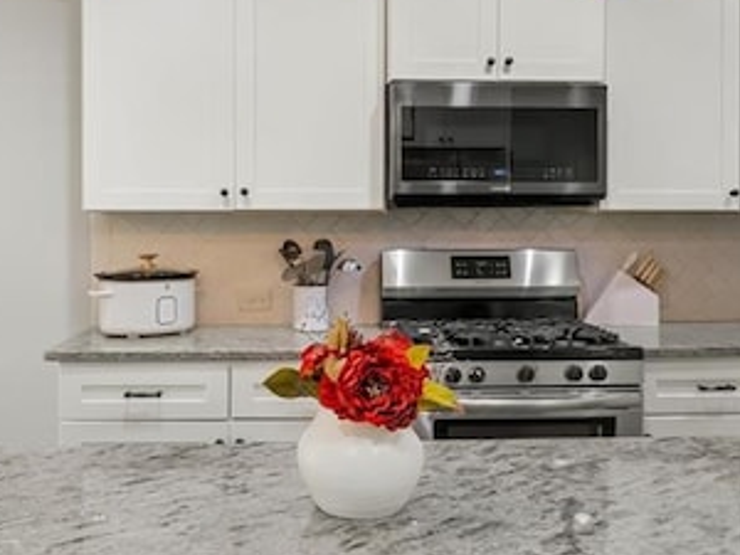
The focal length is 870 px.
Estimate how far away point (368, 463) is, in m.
1.33
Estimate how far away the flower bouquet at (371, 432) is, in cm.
132.6
